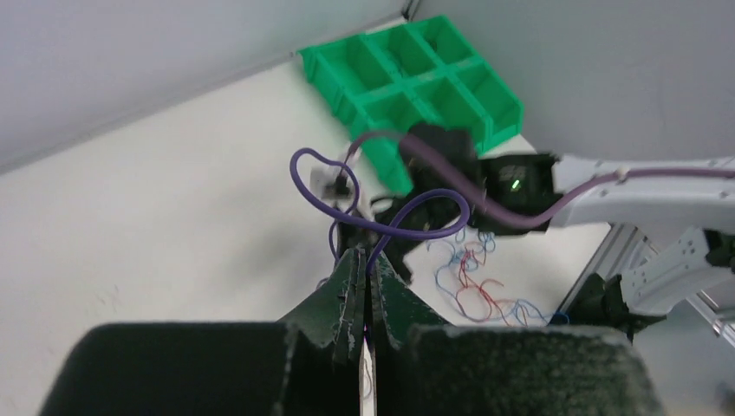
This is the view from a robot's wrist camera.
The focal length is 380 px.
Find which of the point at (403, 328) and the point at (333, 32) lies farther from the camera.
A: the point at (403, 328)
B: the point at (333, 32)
B: the point at (333, 32)
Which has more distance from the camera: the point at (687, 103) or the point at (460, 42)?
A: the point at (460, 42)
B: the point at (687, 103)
A: the point at (460, 42)
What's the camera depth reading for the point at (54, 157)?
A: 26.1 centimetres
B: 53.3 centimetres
B: 53.3 centimetres
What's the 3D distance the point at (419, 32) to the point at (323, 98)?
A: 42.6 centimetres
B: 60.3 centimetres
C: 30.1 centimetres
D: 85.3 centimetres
C: 30.1 centimetres
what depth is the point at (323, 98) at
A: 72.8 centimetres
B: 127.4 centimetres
A: 72.8 centimetres
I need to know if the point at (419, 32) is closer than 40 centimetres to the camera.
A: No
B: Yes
A: No
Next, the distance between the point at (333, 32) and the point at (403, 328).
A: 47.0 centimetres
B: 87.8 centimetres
B: 87.8 centimetres
